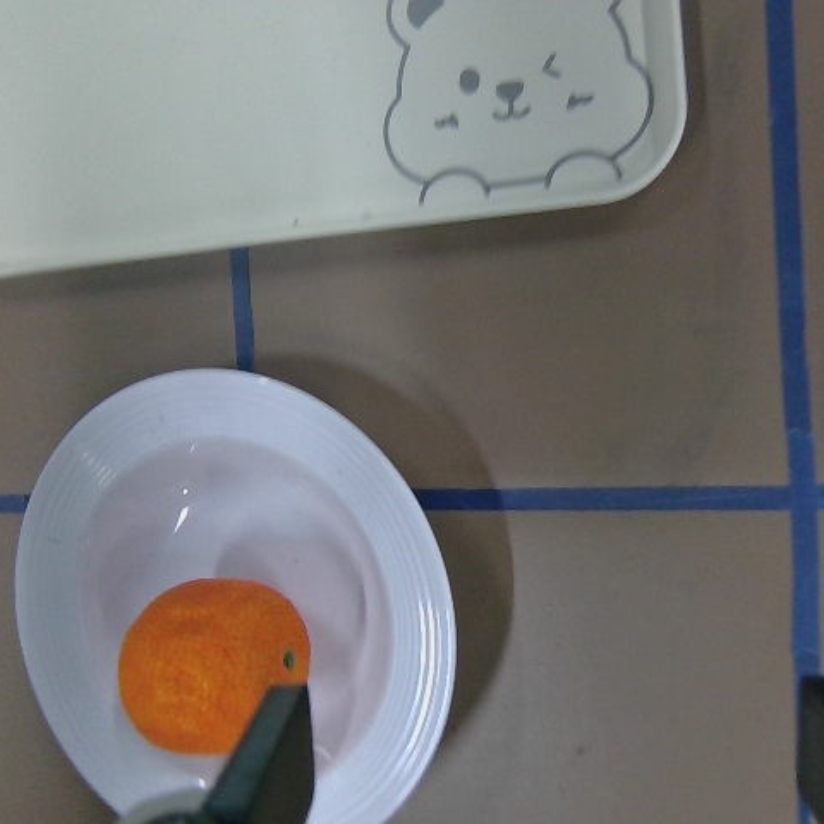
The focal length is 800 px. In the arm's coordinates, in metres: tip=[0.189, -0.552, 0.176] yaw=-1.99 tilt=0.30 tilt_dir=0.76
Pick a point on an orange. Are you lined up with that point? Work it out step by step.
Orange: at (215, 642)
Spot straight below the gripper: (642, 550)
Gap right in the image ≈ -0.163 m
Gap up in the image ≈ -0.031 m
Image right, in the arm's axes = (cos(yaw), sin(yaw)) = (cos(-1.99), sin(-1.99)) = (-0.407, -0.913)
Image up, in the arm's axes = (-sin(yaw), cos(yaw)) = (0.913, -0.407)
Move = gap right × image right + gap up × image up = -0.163 × (-0.407, -0.913) + (-0.031) × (0.913, -0.407) = (0.038, 0.161) m
Target = tip + move = (0.189, -0.552) + (0.038, 0.161) = (0.227, -0.391) m
Distance to move = √(0.038² + 0.161²) = 0.165 m
Lined up (within 0.02 m)? 0.165 ≥ 0.02, so no
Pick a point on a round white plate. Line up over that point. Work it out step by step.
Round white plate: at (206, 472)
Spot straight below the gripper: (642, 550)
Gap right in the image ≈ -0.196 m
Gap up in the image ≈ 0.033 m
Image right, in the arm's axes = (cos(yaw), sin(yaw)) = (cos(-1.99), sin(-1.99)) = (-0.407, -0.913)
Image up, in the arm's axes = (-sin(yaw), cos(yaw)) = (0.913, -0.407)
Move = gap right × image right + gap up × image up = -0.196 × (-0.407, -0.913) + 0.033 × (0.913, -0.407) = (0.110, 0.166) m
Target = tip + move = (0.189, -0.552) + (0.110, 0.166) = (0.299, -0.386) m
Distance to move = √(0.110² + 0.166²) = 0.199 m
Lined up before moving (within 0.02 m)? 0.199 ≥ 0.02, so no
